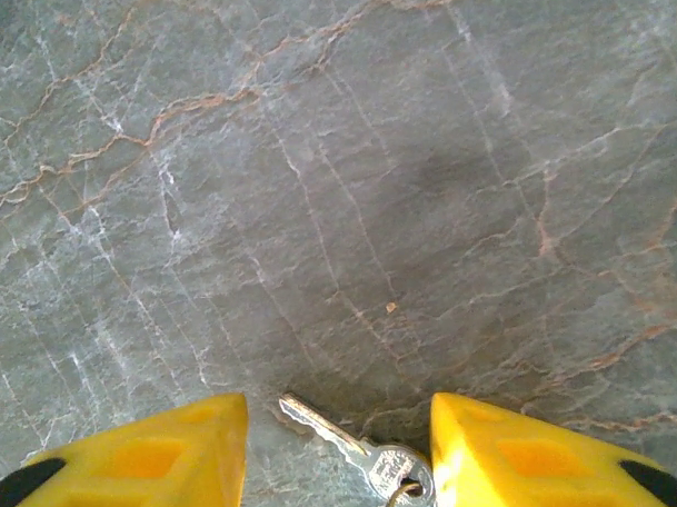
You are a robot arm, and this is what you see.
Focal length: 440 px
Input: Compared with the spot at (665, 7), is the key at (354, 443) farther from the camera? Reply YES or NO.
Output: YES
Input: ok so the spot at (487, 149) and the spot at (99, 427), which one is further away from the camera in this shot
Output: the spot at (99, 427)
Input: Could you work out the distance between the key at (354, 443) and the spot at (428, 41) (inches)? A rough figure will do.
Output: 3 inches
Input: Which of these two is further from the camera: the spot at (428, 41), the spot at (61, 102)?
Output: the spot at (61, 102)
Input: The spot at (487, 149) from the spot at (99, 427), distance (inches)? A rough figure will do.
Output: 5 inches
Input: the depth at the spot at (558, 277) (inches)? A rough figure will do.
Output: 3 inches
